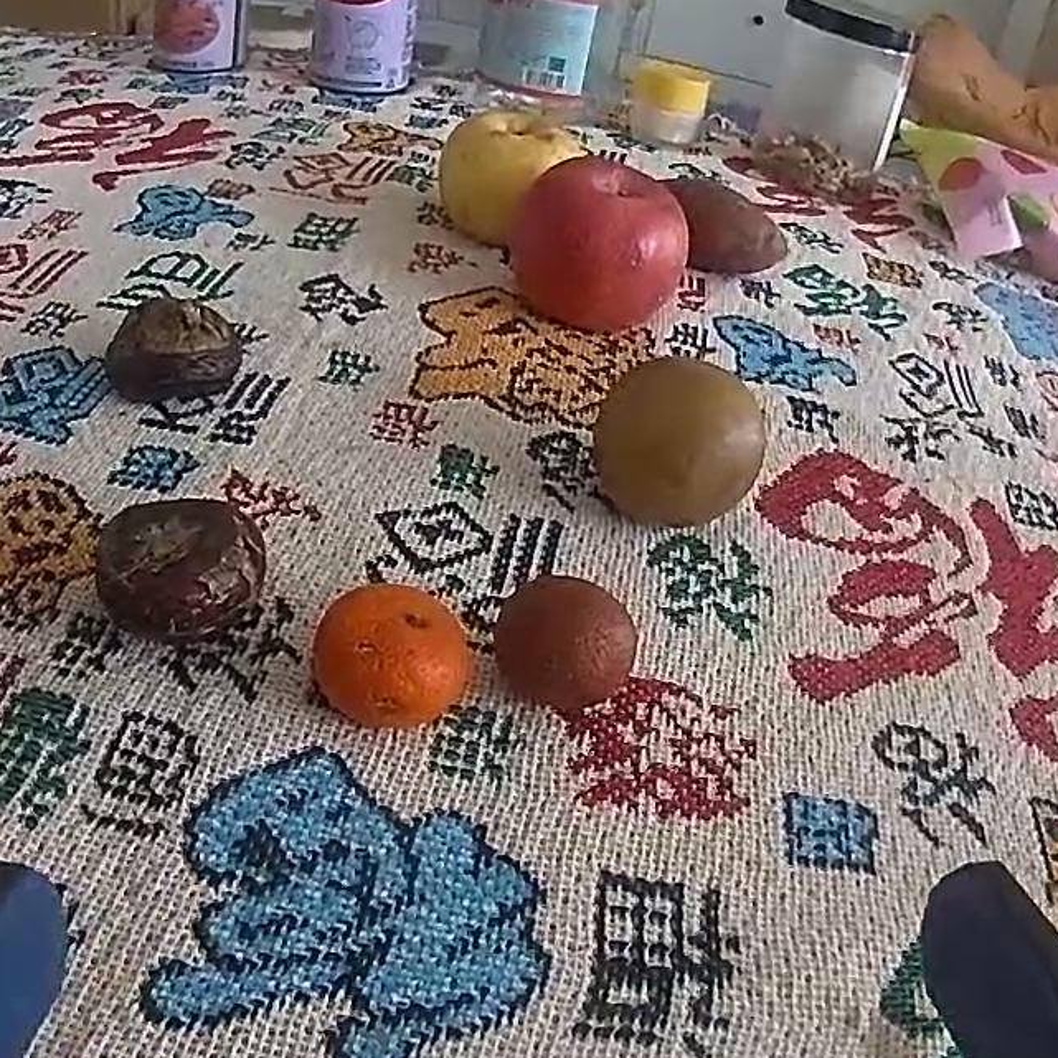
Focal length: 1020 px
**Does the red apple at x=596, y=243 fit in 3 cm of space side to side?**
no

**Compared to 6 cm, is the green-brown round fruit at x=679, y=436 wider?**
no

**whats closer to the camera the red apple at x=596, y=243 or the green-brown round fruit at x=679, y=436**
Closer: the green-brown round fruit

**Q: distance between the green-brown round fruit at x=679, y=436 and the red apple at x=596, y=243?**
Estimated: 110 mm.

